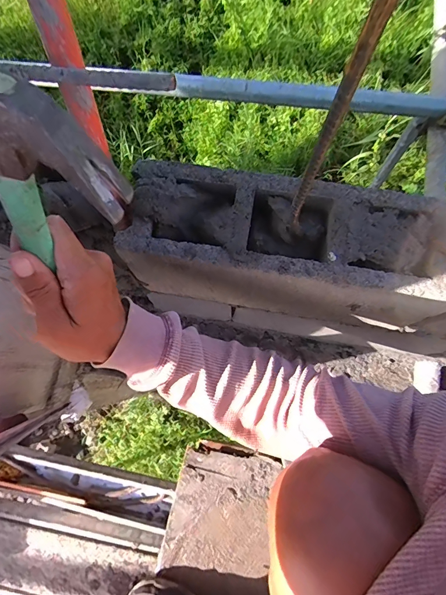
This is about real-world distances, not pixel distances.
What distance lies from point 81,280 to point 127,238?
0.152 metres

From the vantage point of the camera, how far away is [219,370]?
373mm

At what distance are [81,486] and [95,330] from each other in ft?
1.849

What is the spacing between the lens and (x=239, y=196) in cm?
41.8

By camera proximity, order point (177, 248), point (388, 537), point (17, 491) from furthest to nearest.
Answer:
point (17, 491) → point (177, 248) → point (388, 537)

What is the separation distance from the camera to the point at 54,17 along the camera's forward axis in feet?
0.757

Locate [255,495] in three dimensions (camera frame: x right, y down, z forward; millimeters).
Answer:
(58, 361, 645)

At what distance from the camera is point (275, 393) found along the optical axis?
0.409m

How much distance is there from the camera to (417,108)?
0.817 meters

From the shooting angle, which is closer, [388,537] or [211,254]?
[388,537]

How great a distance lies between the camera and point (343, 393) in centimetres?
36.3

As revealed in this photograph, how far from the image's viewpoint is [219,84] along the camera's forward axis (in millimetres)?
789

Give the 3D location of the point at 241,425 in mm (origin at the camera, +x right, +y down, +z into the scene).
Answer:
(22, 150, 412)

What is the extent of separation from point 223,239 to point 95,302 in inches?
7.17

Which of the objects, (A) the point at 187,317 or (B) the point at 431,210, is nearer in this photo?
(B) the point at 431,210

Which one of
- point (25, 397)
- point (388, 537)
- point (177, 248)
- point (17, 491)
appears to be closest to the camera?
point (388, 537)

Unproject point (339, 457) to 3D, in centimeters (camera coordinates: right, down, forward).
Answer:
(9.2, 12.6, 27.9)

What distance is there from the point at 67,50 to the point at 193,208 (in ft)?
0.653

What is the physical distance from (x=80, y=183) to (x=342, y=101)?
17.2cm

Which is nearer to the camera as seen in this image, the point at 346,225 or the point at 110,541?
the point at 346,225

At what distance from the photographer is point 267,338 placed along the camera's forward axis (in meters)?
0.805

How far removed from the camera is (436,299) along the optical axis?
0.387m

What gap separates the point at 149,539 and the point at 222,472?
0.593 feet
